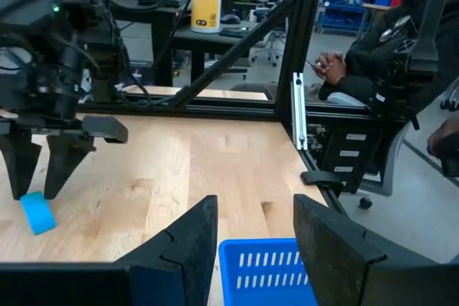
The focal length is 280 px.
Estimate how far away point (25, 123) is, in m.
0.280
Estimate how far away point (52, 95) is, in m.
0.274
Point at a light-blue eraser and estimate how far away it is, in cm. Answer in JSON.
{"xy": [40, 217], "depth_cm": 27.8}
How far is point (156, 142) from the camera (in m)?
0.454
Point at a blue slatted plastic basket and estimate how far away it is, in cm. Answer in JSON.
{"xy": [263, 271], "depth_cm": 23.7}
